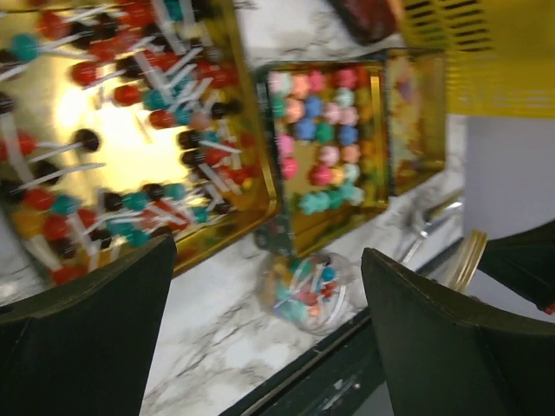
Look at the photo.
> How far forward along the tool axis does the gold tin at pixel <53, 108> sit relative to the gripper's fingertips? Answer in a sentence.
The gold tin at pixel <53, 108> lies ahead of the gripper tips, along the gripper axis, by 9.9 centimeters.
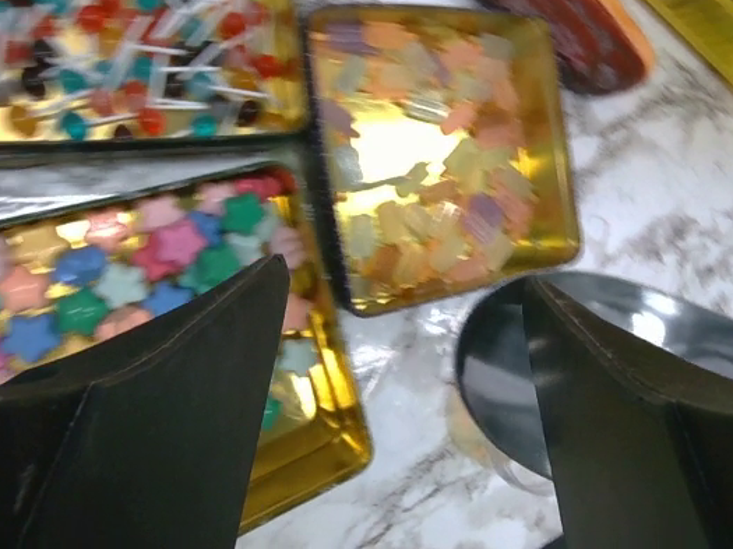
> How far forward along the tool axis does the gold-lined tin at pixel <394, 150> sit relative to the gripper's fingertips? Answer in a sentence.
The gold-lined tin at pixel <394, 150> lies ahead of the gripper tips, along the gripper axis, by 18.3 centimeters.
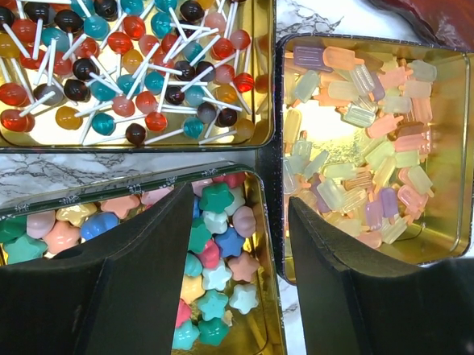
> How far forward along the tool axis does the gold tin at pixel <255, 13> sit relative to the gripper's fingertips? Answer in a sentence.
The gold tin at pixel <255, 13> lies ahead of the gripper tips, along the gripper axis, by 15.4 centimeters.
